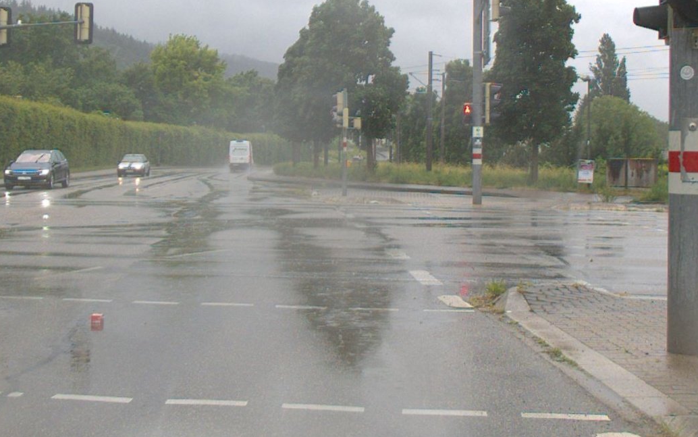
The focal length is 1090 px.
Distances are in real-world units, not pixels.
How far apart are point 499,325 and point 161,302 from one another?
129 inches

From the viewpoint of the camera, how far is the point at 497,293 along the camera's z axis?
11487 mm

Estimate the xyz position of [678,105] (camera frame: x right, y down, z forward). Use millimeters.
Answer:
(2445, -810, 8253)

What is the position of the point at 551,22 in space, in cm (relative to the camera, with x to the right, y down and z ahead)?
(842, -776, 4550)

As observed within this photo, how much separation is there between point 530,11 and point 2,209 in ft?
86.2

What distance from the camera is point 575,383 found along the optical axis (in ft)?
23.6

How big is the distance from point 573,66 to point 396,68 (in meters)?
11.5

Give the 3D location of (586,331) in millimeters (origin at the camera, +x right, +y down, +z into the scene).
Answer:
(1959, 886, 9236)

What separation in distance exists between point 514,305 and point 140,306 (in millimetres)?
3527

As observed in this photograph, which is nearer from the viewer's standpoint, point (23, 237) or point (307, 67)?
point (23, 237)

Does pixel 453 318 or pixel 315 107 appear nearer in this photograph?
pixel 453 318

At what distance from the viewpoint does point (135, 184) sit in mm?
68001

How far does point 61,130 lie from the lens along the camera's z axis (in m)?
69.8

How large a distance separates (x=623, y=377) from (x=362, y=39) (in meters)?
46.2

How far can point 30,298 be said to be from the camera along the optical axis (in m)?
10.6

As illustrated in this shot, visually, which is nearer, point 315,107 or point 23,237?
point 23,237

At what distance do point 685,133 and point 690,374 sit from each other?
1.70m

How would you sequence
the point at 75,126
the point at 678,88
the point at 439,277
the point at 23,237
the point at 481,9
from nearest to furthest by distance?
the point at 678,88, the point at 439,277, the point at 23,237, the point at 481,9, the point at 75,126

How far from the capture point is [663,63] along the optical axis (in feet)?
27.3

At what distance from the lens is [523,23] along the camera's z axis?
4534 centimetres

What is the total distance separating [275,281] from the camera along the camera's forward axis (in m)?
12.3

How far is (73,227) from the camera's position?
19.6 meters

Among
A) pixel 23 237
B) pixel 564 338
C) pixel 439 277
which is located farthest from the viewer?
pixel 23 237
